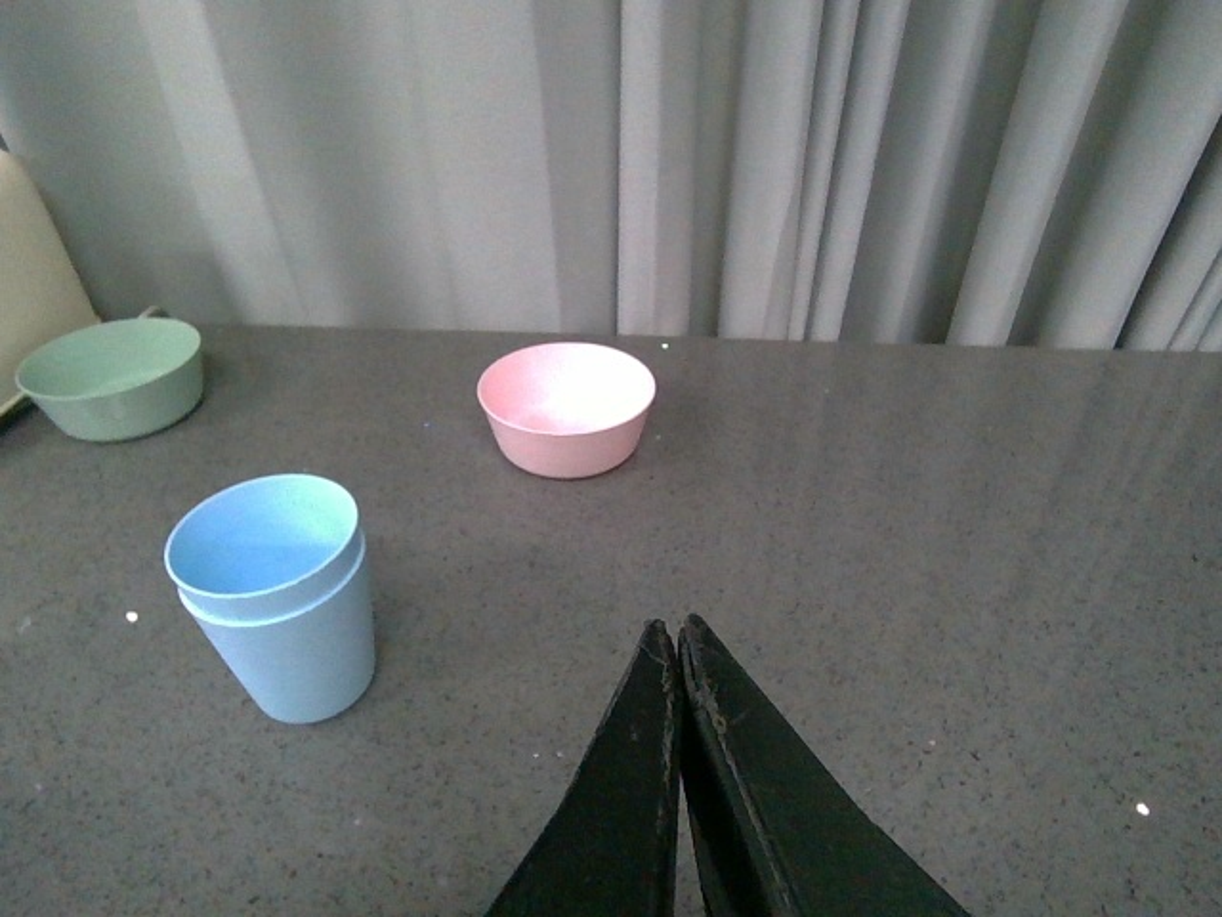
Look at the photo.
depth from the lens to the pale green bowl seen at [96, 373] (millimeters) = 594
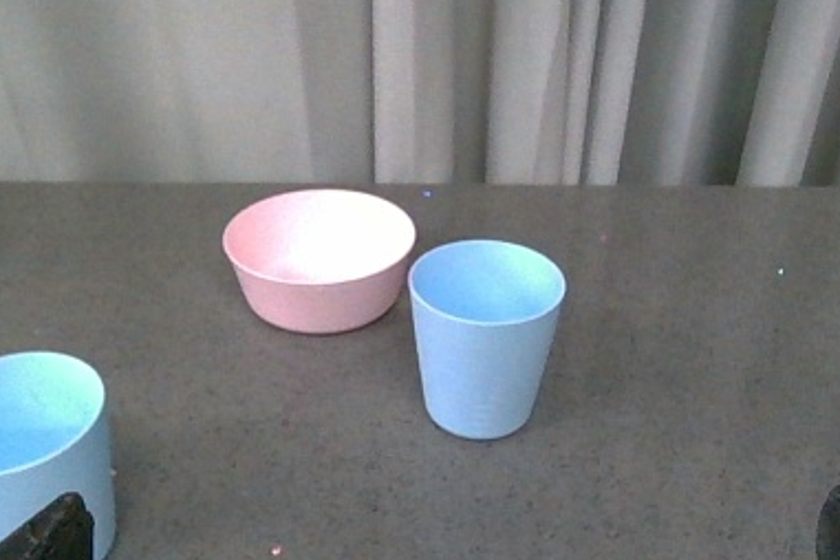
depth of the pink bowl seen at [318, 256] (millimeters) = 605
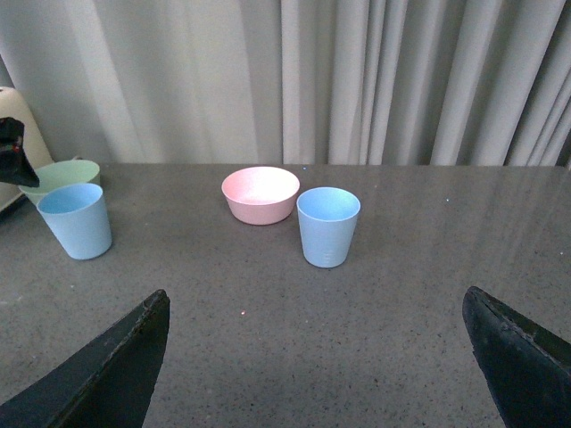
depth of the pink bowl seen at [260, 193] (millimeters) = 605
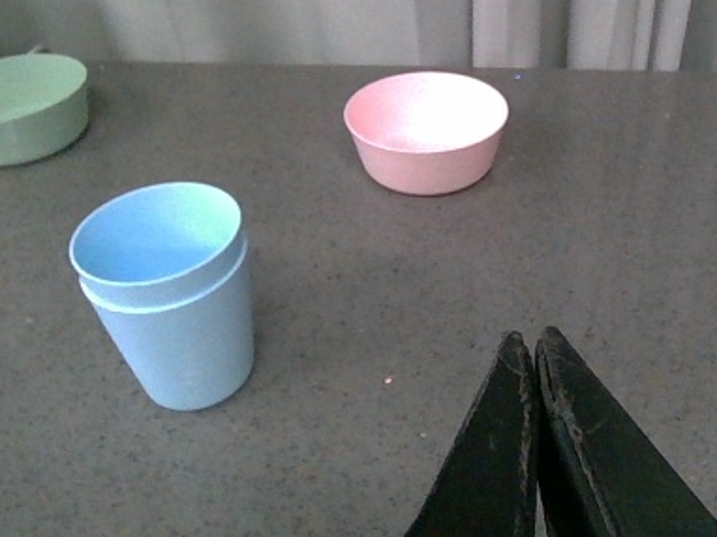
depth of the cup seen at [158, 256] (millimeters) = 386
